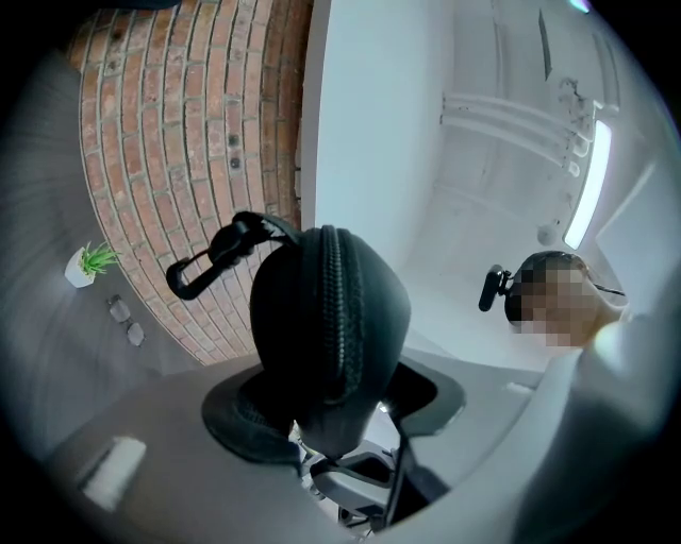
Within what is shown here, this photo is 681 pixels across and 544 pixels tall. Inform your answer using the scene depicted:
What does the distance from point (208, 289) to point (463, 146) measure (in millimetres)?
2309

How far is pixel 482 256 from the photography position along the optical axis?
1464 mm

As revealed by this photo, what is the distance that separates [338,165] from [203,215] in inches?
19.54

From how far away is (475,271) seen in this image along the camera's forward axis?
5.244ft

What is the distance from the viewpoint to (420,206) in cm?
147.8

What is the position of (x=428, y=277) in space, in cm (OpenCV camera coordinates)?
(120.1, 14.6, 188.6)

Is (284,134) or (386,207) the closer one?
(284,134)

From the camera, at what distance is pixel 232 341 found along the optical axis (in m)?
0.723

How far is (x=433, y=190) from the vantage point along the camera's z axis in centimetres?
157.2

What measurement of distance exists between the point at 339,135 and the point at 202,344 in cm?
105.7

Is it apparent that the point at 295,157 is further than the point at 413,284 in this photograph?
No

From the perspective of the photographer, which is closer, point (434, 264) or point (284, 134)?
point (284, 134)

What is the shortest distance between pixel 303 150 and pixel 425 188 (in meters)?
1.353

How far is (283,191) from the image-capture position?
0.580 m

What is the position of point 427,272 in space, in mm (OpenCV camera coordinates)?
(1237, 81, 1969)

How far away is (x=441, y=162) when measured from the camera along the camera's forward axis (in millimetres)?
1372

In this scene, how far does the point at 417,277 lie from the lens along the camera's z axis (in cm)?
189.4
